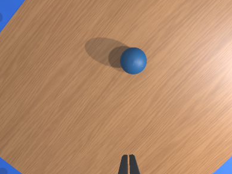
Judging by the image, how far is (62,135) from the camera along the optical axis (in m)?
0.381

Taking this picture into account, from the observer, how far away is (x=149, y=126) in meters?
0.368

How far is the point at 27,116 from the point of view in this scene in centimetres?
37.9

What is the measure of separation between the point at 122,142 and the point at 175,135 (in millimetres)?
89

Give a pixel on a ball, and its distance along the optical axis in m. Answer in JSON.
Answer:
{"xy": [133, 61], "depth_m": 0.310}

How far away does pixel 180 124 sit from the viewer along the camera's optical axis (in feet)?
1.191

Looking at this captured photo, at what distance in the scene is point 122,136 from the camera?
37.4 cm

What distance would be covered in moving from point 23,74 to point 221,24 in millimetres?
316

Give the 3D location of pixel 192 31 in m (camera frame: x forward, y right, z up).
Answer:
(0.335, 0.116, 0.085)

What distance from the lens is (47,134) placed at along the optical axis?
0.382m

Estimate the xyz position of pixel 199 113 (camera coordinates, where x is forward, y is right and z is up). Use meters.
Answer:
(0.358, 0.137, -0.045)

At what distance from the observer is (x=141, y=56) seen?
314 mm

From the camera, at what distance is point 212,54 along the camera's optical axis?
0.339 meters
